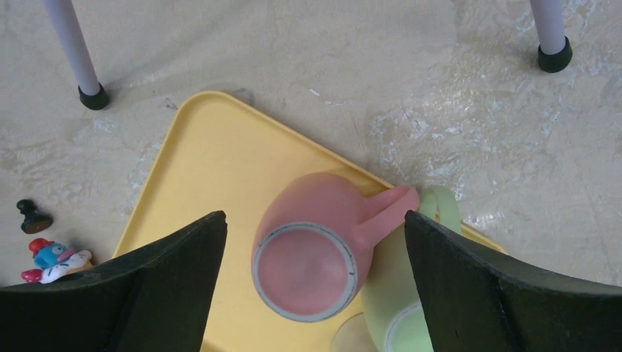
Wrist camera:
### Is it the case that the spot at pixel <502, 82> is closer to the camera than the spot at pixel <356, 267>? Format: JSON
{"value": false}

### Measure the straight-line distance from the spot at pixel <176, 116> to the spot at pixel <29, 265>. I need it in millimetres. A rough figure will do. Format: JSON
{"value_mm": 224}

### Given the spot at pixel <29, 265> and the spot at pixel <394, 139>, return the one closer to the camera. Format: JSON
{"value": "spot at pixel <394, 139>"}

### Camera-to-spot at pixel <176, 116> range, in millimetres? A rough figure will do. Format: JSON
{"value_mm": 259}

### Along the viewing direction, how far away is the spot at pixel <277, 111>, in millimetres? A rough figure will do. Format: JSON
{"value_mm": 264}

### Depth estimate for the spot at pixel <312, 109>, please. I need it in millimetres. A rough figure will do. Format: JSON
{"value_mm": 261}

